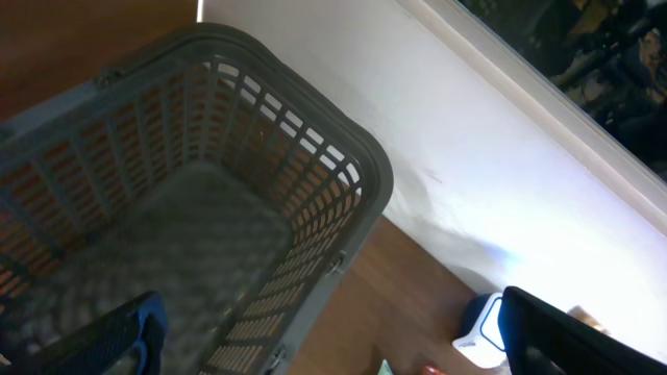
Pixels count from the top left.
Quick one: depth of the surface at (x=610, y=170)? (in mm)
420 millimeters

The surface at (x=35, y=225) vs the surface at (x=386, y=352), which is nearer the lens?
The surface at (x=35, y=225)

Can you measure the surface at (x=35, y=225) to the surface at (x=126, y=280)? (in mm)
143 millimeters

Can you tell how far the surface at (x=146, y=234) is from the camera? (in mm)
487 millimeters

